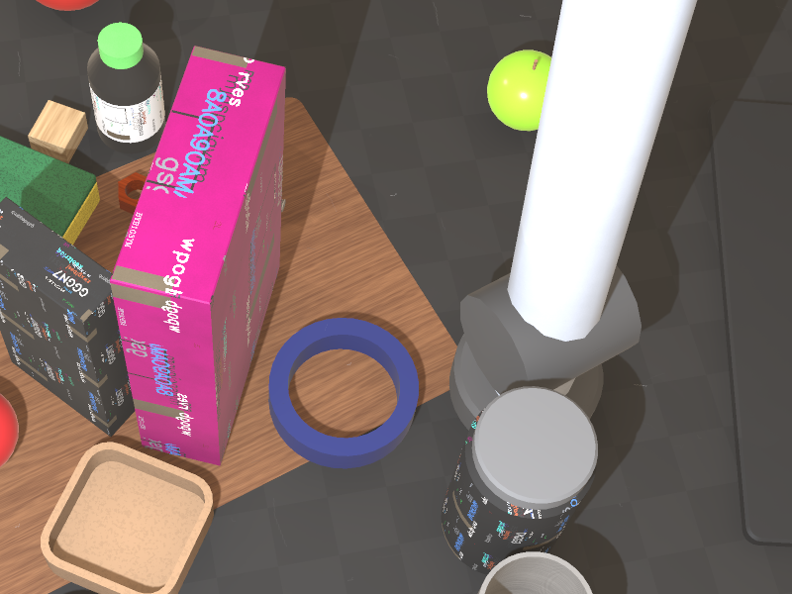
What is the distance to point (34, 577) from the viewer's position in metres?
0.919

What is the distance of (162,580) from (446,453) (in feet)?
0.681

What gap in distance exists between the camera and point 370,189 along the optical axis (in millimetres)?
1071

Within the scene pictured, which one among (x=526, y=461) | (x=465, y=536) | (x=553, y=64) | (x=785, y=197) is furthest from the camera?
(x=785, y=197)

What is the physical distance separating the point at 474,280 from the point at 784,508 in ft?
0.877

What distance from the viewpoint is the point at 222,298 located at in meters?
0.785

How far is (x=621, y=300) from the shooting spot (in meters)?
0.886

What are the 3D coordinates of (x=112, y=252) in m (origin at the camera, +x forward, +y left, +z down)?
(1.028, 0.203, -0.032)

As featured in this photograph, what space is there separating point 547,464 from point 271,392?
22.3 cm

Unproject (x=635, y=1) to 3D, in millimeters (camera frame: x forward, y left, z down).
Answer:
(623, -104, -128)

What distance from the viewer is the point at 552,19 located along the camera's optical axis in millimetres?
1158

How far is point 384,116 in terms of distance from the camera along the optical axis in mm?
1102

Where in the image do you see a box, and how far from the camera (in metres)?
[61, 320], 0.830 metres

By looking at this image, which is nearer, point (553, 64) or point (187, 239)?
point (553, 64)

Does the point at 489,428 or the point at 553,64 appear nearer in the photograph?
the point at 553,64

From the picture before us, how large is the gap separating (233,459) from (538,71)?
14.30 inches

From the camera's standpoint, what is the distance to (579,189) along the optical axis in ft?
2.433

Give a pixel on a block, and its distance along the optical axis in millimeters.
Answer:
[58, 131], 1045 millimeters

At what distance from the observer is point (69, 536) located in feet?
3.051
